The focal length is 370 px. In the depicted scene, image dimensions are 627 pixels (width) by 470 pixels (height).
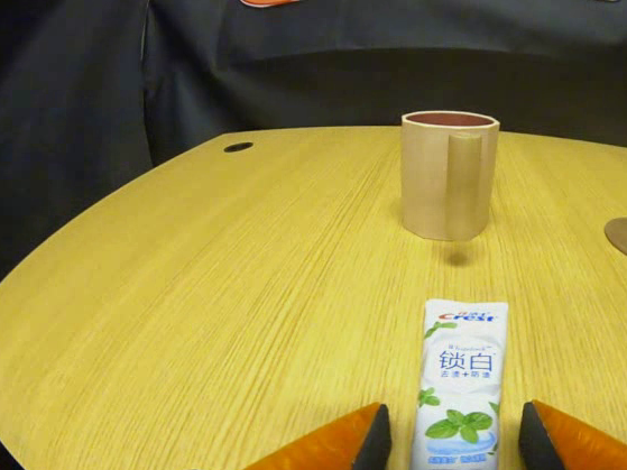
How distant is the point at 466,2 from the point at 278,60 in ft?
1.210

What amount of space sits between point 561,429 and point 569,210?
27.2 centimetres

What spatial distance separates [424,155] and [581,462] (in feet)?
0.731

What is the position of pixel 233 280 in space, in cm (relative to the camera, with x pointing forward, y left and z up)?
(25.7, 6.0, -3.5)

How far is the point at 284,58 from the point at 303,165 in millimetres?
342

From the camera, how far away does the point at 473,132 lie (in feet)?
0.677

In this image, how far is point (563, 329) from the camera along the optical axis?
156 millimetres

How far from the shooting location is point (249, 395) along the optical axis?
6.51 inches

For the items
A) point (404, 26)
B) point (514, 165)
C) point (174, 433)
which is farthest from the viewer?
point (404, 26)

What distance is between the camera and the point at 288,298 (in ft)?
0.751

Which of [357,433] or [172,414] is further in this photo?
[172,414]

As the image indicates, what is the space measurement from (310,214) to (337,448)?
0.829ft

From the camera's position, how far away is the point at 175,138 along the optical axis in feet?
2.683

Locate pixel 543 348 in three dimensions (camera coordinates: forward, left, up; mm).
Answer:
(150, -116, -68)

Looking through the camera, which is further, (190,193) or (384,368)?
(190,193)

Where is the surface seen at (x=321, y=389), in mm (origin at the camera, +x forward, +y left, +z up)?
(162, 1, -84)

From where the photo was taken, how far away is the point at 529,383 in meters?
0.134

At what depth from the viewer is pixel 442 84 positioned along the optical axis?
559mm

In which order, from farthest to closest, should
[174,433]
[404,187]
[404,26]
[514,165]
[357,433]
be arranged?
1. [404,26]
2. [514,165]
3. [404,187]
4. [174,433]
5. [357,433]

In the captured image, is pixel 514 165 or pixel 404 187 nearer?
pixel 404 187

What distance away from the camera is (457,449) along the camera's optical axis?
0.361 ft

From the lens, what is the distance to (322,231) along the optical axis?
30.4 centimetres

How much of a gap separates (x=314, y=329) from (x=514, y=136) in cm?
52.5
